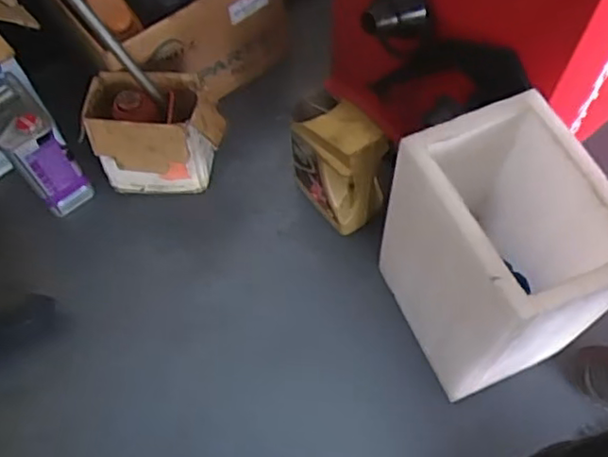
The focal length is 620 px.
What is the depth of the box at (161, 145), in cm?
126.6
